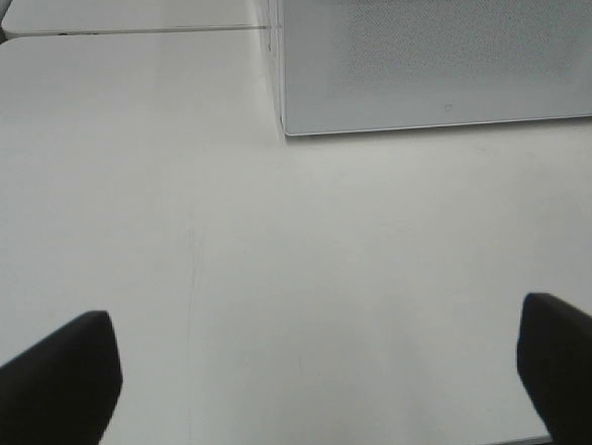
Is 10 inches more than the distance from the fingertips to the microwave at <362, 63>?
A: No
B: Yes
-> A
